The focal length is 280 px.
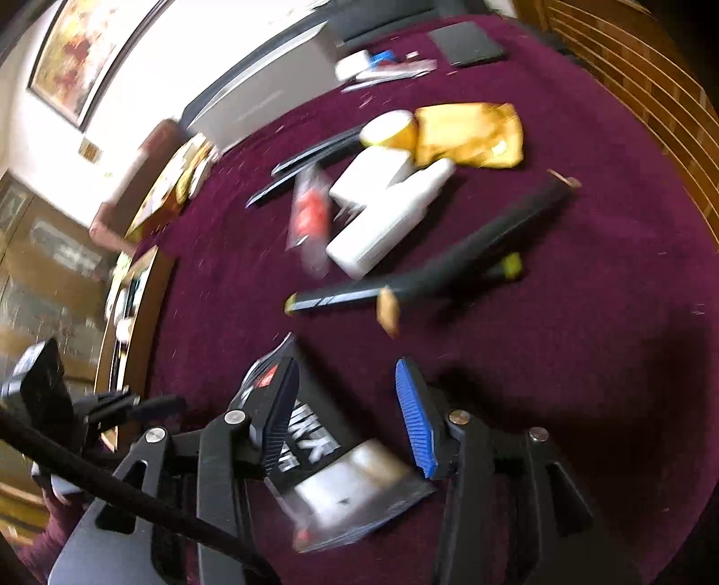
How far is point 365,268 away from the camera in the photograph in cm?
16.3

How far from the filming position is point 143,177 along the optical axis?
1.182 metres

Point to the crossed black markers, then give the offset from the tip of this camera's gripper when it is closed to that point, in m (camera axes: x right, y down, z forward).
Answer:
(432,275), offset (0.041, -0.047, 0.002)

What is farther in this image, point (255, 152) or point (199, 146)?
point (199, 146)

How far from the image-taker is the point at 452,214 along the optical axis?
0.527 ft

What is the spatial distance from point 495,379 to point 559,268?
68 millimetres

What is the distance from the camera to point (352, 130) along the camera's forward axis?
0.754 ft

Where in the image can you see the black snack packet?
(324, 455)

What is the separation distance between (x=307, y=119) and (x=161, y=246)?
1.126 ft

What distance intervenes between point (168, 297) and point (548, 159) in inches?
17.29

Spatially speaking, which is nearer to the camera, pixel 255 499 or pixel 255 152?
pixel 255 499

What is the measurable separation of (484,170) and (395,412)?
6.47 inches

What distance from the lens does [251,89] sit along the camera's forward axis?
323 millimetres

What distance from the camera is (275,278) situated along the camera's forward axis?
0.221m

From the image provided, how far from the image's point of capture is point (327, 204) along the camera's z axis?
20.5 centimetres

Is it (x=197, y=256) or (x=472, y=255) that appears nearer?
(x=472, y=255)

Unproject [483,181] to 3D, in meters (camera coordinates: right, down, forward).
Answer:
(0.092, -0.077, 0.157)

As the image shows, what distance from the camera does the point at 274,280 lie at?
220 mm

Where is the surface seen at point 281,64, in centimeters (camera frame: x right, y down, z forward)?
(-9.2, -33.3, 28.8)
